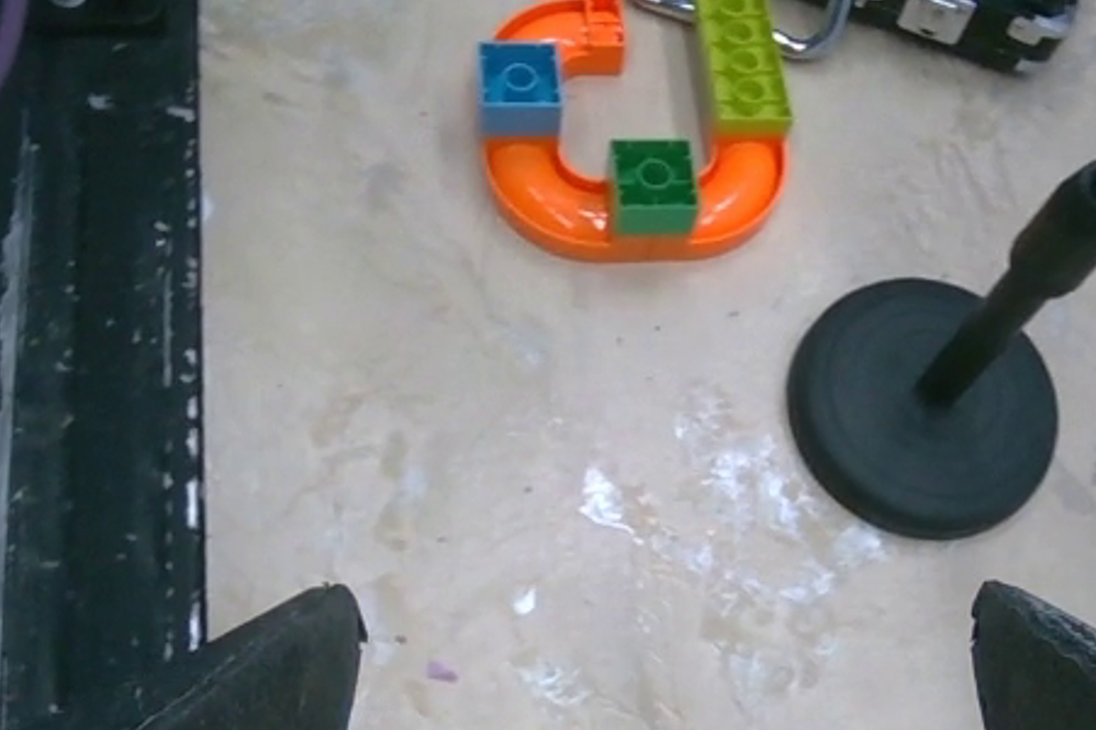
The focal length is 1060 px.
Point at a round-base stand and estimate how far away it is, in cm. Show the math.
Location: (929, 468)
Opposite edges: (819, 319), (1024, 502)
Size in pixels = √((1024 − 819)² + (502 − 319)²) = 275 px
Real size ≈ 10.7 cm
Distance = focal length × real size / size in pixels = 1060 × 10.7 / 275 = 41.2 cm
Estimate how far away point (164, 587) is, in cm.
35.9
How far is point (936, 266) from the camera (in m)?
0.455
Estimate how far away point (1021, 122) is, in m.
0.490
